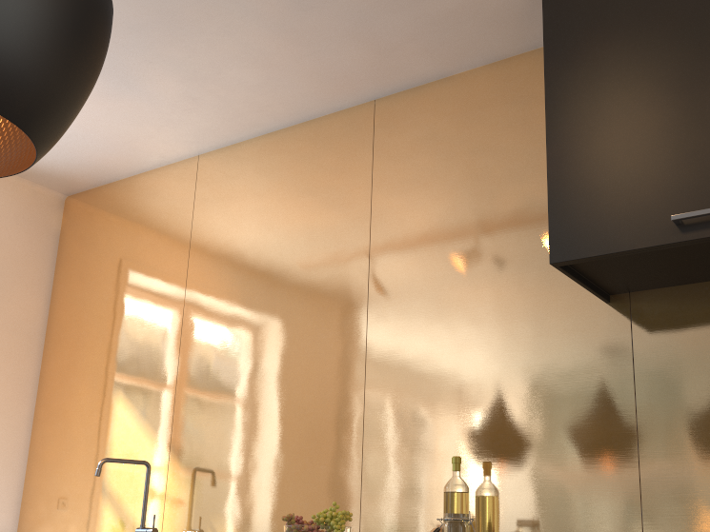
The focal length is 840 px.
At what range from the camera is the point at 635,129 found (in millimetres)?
2393

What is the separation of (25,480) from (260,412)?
5.28 feet

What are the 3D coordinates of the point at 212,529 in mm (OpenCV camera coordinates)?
(-602, 1114, 3556)

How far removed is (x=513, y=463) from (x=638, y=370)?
1.74 ft

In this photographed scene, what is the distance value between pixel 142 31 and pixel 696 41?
6.63ft

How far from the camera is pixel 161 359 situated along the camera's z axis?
404cm

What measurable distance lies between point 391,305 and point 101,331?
178 cm

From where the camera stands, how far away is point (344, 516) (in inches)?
106

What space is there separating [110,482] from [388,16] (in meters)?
2.49

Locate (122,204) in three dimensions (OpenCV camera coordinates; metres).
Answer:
(-1.23, -0.33, 4.57)

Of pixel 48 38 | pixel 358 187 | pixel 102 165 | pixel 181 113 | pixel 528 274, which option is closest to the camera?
pixel 48 38

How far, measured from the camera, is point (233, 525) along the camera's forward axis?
3.49m

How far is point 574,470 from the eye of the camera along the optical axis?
8.85 feet

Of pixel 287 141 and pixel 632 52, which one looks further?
pixel 287 141

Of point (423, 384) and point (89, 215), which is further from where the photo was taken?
point (89, 215)

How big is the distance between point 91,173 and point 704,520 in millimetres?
3478

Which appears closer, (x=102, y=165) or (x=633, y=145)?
(x=633, y=145)

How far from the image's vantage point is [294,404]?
11.4ft

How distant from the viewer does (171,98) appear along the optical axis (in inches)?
149

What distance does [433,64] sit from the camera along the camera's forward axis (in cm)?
340

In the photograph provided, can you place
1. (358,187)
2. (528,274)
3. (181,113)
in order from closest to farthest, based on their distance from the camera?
(528,274)
(358,187)
(181,113)

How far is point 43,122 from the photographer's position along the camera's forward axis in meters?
1.09

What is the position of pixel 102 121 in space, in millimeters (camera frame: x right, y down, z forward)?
(-1164, -667, 4012)
